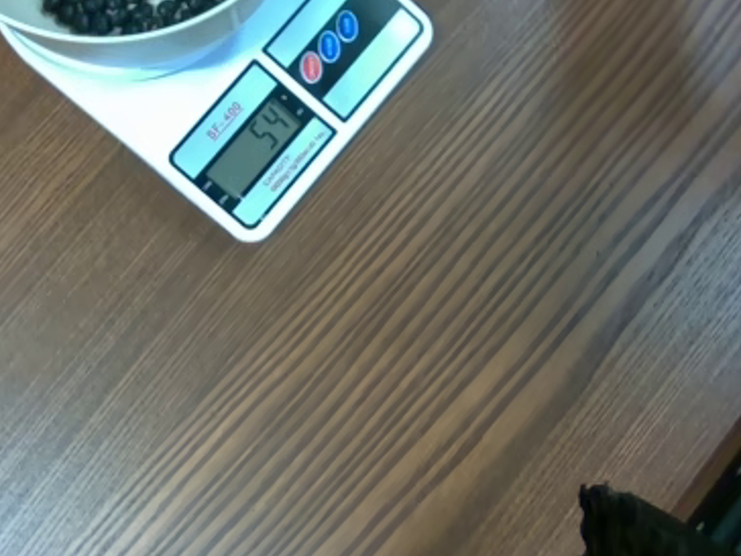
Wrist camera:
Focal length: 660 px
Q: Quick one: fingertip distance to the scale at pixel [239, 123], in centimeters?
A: Approximately 25.8 centimeters.
